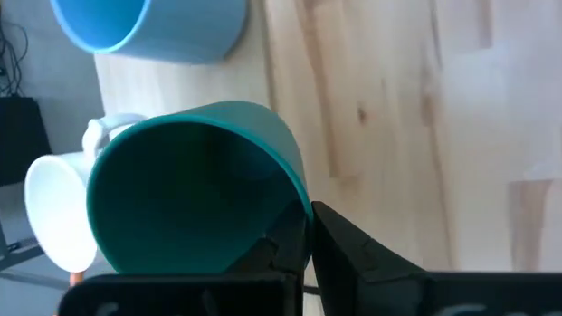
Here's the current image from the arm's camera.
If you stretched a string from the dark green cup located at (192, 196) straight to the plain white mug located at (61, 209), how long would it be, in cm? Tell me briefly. ~12.3 cm
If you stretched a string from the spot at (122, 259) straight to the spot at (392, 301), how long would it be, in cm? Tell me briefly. ~10.3 cm
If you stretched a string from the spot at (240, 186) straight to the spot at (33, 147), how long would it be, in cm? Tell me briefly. ~250.5 cm
